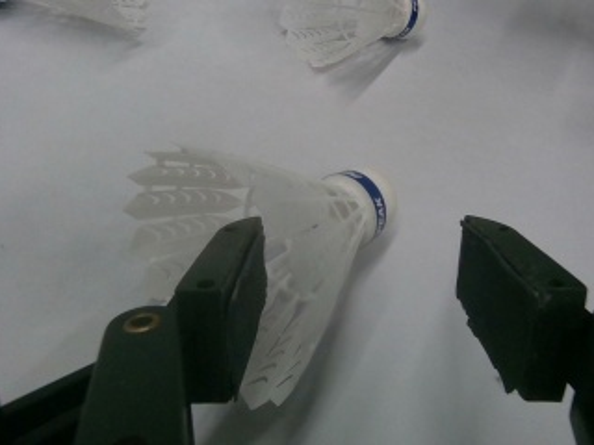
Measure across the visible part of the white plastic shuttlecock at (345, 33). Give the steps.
Real span ≈ 7.2 cm
Endpoints: (286, 33), (413, 33)
Apparent span = 413 − 286 = 127 px
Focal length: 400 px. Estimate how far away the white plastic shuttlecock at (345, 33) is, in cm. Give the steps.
Depth = focal length × real span / apparent span = 400 × 7.2 / 127 = 22.7 cm
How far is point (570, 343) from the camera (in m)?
0.069
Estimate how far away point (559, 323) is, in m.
0.068
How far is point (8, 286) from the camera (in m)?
0.116
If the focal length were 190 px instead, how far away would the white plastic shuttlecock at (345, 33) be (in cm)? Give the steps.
Depth = focal length × real span / apparent span = 190 × 7.2 / 127 = 10.8 cm
